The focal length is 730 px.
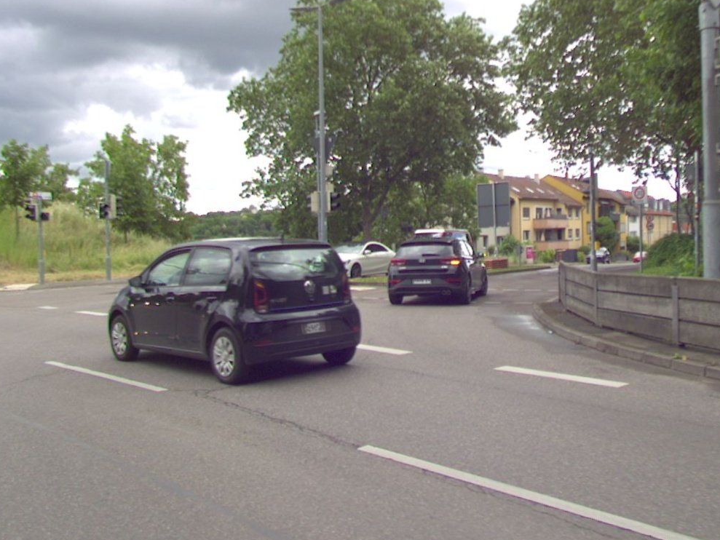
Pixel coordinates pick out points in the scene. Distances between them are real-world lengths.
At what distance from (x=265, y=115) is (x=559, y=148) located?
20.2m

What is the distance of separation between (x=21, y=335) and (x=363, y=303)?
7.42 m

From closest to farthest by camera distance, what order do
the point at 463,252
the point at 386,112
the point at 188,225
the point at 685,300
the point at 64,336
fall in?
the point at 685,300 → the point at 64,336 → the point at 463,252 → the point at 386,112 → the point at 188,225

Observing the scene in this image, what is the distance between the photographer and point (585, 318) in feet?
35.6

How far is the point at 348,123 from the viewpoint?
4060cm

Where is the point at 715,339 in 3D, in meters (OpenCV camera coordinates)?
(3.85, 0.73, 7.58)

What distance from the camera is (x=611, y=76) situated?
2917 cm

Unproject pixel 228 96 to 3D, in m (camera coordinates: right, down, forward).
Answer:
(-7.86, -10.21, 44.24)

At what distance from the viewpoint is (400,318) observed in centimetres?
737

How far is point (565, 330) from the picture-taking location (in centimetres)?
1012

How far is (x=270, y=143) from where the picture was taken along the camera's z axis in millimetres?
46640

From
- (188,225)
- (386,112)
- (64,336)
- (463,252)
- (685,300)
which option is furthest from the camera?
(188,225)

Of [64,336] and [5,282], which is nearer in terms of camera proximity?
[64,336]

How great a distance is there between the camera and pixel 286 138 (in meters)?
42.5

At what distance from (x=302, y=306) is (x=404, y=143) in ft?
109

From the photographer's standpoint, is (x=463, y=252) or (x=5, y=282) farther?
(x=5, y=282)

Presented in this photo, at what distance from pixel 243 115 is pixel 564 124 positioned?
22.4 meters

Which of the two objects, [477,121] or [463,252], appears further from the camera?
[477,121]

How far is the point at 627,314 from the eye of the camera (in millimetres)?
9288

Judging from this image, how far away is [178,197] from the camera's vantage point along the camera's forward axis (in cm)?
5246

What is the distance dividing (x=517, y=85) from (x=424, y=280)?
1988 centimetres

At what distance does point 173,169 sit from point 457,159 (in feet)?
65.5

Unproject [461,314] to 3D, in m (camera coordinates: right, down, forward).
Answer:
(1.81, 0.77, 12.77)
